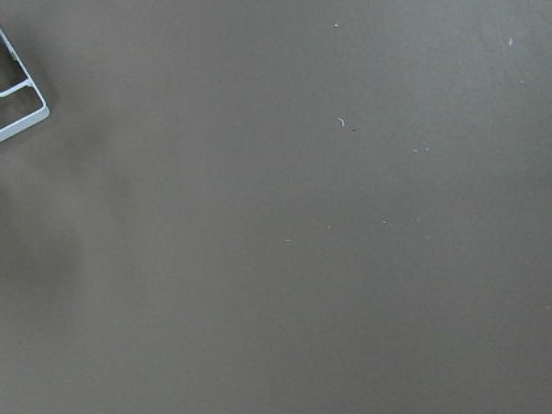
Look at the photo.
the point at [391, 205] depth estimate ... 47 cm.
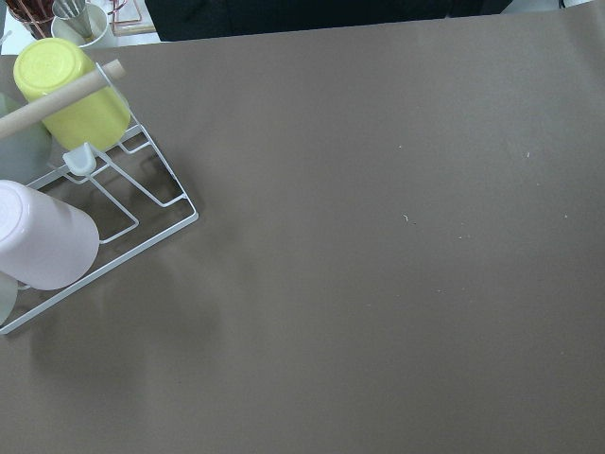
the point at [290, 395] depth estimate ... 42 cm.
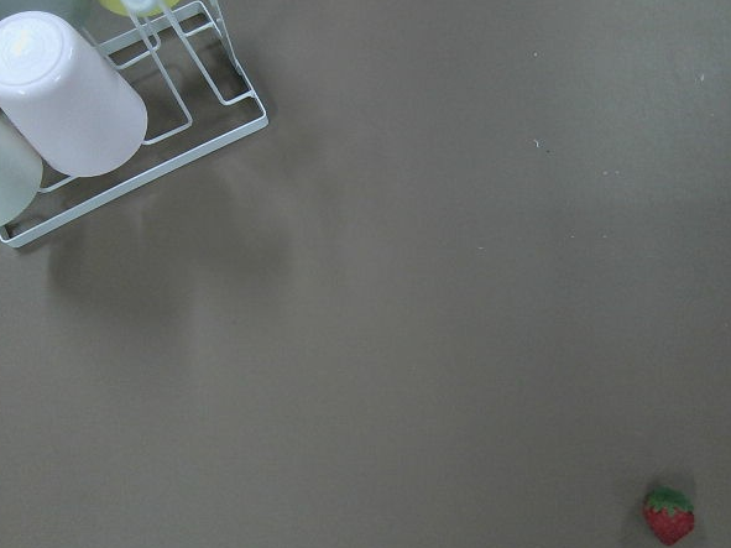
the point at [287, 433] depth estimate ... 41 cm.
